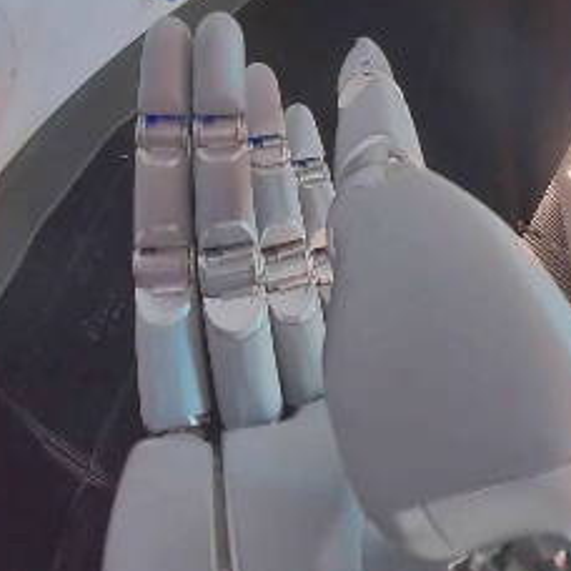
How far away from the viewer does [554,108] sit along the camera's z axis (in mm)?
748

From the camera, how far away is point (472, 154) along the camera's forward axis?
2.929 ft

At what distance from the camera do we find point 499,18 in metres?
0.642

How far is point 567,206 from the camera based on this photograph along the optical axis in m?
1.490

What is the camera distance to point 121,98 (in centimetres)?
26.4

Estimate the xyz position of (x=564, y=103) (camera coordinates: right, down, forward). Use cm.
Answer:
(85.7, -43.2, 72.9)

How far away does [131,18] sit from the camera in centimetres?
20.7

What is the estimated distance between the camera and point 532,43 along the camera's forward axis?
65.3 centimetres

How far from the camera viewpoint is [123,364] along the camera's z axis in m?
0.707

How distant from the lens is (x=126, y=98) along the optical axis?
27.1cm
